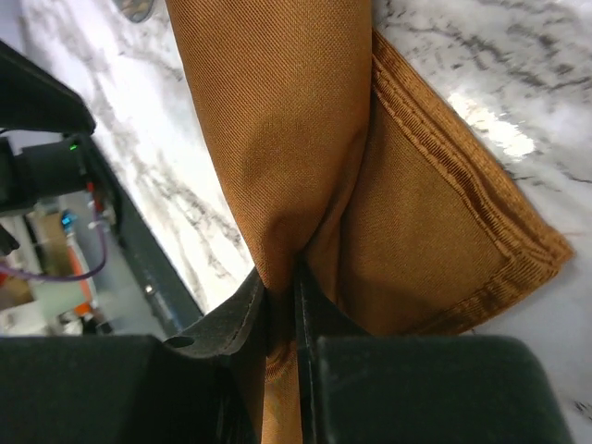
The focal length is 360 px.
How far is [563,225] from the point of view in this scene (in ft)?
0.265

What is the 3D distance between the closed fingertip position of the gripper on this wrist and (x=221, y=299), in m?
0.119

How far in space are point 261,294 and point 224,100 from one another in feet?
0.190

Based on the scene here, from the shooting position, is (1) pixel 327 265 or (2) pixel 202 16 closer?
(2) pixel 202 16

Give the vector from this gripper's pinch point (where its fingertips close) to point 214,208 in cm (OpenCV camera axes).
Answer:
(-4.5, -2.9, 6.9)

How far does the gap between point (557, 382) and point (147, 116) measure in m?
0.266

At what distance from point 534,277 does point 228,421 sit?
0.250ft

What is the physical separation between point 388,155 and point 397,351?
0.272 feet

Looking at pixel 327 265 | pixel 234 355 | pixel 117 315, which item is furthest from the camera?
pixel 117 315

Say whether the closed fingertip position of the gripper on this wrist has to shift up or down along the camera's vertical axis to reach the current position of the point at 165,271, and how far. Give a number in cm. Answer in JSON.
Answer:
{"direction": "down", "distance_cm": 2.5}

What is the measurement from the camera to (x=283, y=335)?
0.432 ft

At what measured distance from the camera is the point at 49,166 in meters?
0.405

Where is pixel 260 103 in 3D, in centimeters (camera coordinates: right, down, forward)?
(-1.1, -3.3, 10.0)

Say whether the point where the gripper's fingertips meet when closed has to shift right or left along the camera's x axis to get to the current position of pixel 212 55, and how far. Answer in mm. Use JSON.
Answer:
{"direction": "left", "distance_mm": 18}

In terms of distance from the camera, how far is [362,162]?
116 millimetres

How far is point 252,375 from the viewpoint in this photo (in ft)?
0.279

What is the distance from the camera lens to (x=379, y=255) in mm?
121

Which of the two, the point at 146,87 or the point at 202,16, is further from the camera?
the point at 146,87

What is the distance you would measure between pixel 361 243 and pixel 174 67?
152 mm

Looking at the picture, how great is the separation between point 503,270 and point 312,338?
5.4cm

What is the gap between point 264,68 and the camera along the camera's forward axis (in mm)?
97

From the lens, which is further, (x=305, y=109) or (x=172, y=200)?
(x=172, y=200)

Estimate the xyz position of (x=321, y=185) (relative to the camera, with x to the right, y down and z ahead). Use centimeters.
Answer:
(0.7, -1.1, 10.9)

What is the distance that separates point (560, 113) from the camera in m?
0.075

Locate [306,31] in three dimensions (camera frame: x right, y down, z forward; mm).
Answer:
(2, -48, 90)

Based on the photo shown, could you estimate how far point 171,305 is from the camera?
355 mm

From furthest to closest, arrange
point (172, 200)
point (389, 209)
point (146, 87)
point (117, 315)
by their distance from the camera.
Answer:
point (117, 315) → point (172, 200) → point (146, 87) → point (389, 209)
